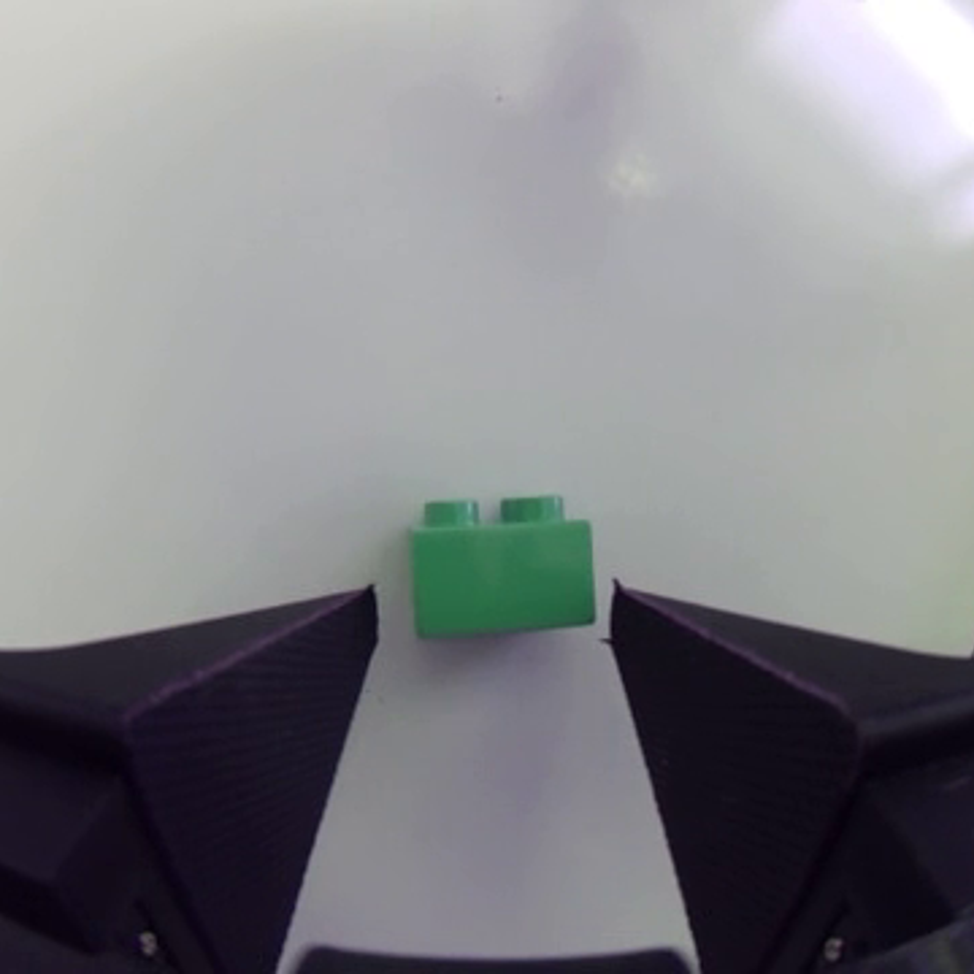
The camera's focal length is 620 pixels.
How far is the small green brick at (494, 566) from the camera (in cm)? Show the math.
Actual span ~ 3.1 cm
Opposite edges: (413, 571), (591, 561)
Apparent span = sqrt((591 - 413)**2 + (571 - 561)**2) = 178 px
Distance from the camera = focal length * actual span / apparent span = 620 * 3.1 / 178 = 10.8 cm
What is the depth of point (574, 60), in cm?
15.1
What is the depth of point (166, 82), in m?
0.134
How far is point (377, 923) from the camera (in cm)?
12.0
